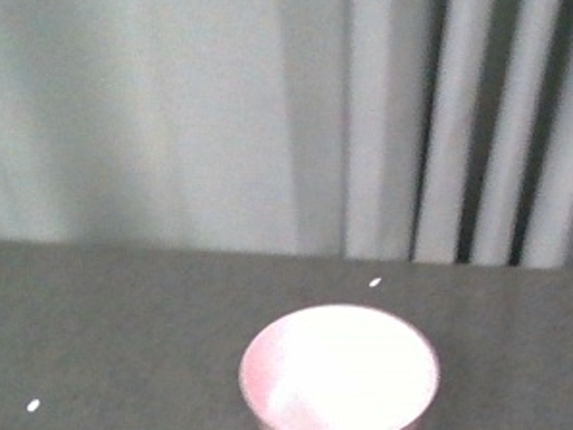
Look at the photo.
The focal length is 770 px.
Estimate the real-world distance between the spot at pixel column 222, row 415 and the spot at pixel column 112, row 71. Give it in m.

0.270 m

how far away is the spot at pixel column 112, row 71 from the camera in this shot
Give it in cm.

59.9 cm

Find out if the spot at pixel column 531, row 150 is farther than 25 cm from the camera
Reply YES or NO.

YES

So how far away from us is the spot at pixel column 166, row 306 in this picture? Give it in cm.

60.1 cm

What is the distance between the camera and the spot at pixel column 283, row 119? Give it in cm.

58.2 cm

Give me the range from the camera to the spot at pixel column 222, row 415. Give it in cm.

49.8 cm

